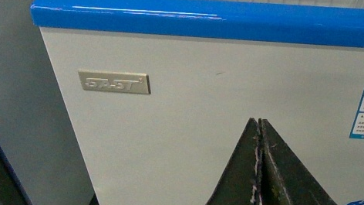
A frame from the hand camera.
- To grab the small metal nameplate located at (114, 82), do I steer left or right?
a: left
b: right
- a: left
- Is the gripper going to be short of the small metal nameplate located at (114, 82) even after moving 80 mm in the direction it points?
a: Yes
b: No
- a: Yes
